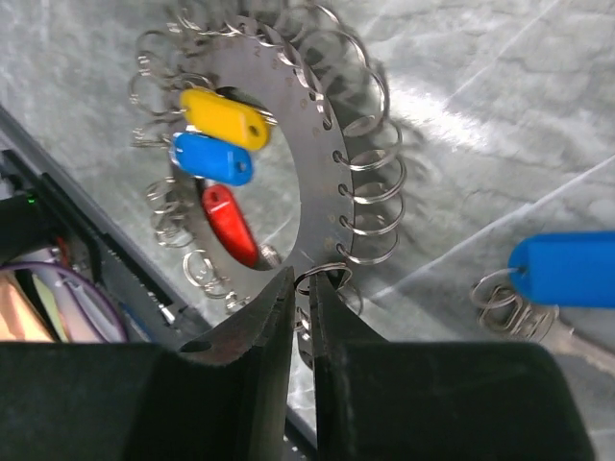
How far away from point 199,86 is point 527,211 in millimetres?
150

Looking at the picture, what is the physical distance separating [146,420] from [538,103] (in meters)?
0.113

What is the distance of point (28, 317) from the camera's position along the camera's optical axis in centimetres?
69.2

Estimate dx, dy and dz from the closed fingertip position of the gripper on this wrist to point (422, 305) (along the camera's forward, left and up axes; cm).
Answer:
(0.1, -4.8, -1.2)

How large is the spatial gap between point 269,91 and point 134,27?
10.8 centimetres

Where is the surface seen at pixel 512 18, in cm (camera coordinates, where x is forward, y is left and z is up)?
(9.8, -5.2, 5.5)

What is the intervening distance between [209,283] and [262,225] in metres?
0.084

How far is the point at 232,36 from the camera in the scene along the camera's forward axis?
157mm

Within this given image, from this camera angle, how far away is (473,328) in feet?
0.456

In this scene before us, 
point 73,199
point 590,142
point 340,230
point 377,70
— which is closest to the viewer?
point 590,142

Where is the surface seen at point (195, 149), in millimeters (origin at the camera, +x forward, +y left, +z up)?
(188, 59, 40)

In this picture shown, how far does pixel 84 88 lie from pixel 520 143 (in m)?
0.285

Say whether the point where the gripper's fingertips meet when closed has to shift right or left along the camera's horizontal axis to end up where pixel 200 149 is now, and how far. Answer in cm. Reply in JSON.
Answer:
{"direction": "left", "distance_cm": 5.1}

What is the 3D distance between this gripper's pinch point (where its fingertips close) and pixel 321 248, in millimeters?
21

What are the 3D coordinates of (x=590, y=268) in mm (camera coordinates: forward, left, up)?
(103, -76, -11)

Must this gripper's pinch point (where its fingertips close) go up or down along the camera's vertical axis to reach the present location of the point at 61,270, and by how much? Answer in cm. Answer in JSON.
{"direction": "down", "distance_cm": 2.4}

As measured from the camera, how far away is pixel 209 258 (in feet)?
0.779

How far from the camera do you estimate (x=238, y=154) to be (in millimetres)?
176

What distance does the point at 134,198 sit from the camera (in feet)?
0.921

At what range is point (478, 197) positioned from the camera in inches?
4.74

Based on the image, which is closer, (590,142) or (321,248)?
(590,142)

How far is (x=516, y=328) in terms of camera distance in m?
0.127

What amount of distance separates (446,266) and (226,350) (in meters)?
0.092

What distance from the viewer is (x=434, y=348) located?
0.034m

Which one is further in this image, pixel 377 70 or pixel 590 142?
pixel 377 70

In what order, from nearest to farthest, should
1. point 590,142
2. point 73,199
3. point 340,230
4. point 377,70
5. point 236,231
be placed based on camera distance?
point 590,142 < point 377,70 < point 340,230 < point 236,231 < point 73,199

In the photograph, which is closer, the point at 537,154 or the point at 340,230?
the point at 537,154
